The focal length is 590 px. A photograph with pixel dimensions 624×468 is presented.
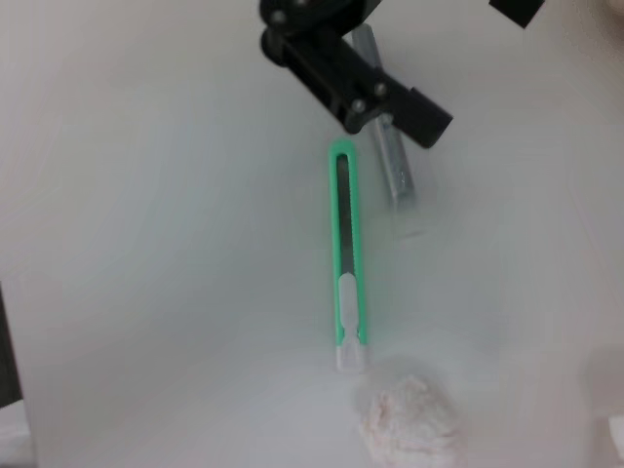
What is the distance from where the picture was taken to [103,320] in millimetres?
321

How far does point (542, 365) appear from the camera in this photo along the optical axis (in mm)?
283

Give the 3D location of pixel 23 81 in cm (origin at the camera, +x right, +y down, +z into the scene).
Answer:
(-18.9, -9.9, 38.3)

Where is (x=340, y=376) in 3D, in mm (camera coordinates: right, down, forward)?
(11, 70, 294)

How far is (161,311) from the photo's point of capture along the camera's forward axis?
31.8cm

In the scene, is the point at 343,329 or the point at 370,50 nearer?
the point at 343,329

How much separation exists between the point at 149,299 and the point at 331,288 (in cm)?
9.9

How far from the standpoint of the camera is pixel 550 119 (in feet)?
1.069

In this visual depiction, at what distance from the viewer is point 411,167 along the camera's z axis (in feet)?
1.074

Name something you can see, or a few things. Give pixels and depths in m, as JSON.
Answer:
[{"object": "paper ball", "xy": [409, 424], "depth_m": 0.282}, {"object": "glue stick", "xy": [394, 186], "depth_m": 0.313}, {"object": "mint-green art knife", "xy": [346, 253], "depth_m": 0.306}]

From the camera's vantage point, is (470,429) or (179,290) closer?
(470,429)

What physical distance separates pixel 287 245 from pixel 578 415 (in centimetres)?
16.4

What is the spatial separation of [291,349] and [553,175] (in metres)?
0.165

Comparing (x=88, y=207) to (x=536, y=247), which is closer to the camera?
(x=536, y=247)

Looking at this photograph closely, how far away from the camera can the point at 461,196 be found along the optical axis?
318mm

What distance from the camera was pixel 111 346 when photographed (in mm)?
315

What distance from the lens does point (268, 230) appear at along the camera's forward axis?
32.5cm

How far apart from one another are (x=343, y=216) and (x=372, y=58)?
0.317ft
